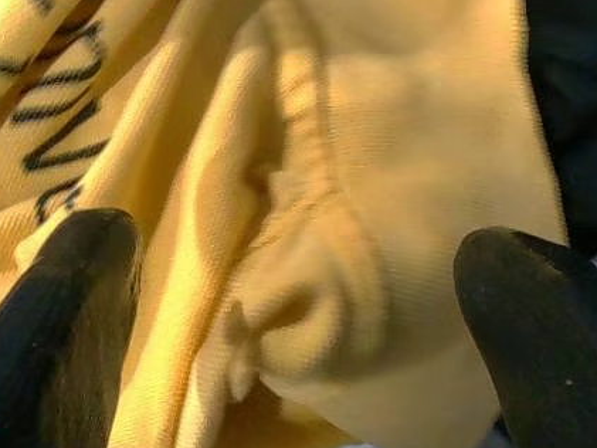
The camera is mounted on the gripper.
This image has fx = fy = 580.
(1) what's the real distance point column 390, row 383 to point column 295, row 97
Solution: about 6.5 cm
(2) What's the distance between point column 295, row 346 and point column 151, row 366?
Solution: about 3.0 cm
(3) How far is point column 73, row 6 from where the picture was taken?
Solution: about 11.1 cm
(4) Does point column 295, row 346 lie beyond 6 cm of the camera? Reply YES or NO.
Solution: YES
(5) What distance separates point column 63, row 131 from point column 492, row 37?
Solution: about 10.3 cm
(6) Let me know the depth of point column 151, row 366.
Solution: about 11.8 cm
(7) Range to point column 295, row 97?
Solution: about 12.6 cm
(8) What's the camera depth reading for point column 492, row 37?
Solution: about 14.0 cm
